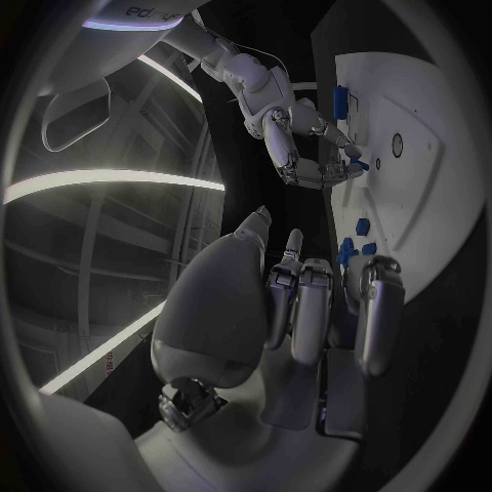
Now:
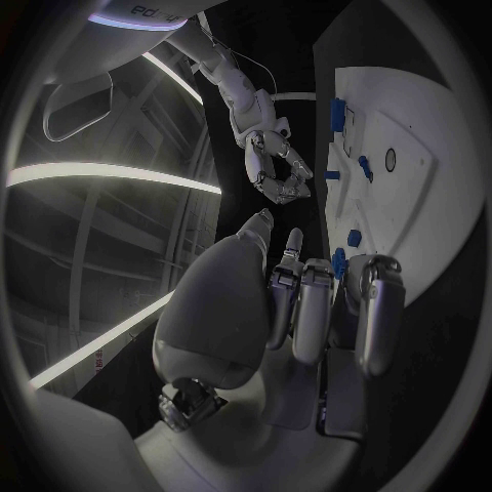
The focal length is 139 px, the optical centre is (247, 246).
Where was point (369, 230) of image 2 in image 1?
[378, 218]
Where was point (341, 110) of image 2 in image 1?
[344, 97]
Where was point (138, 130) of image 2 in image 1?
[139, 133]
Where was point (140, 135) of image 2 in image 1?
[141, 138]
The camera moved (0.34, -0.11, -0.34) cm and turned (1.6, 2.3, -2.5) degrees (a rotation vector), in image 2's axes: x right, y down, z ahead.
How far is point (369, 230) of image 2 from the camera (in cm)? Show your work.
In image 1: (378, 218)
Lens distortion: too large to triangulate
Depth by eye: about 15.6 cm
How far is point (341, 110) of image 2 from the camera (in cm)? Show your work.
In image 1: (344, 97)
Lens distortion: too large to triangulate
Depth by eye: about 19.5 cm
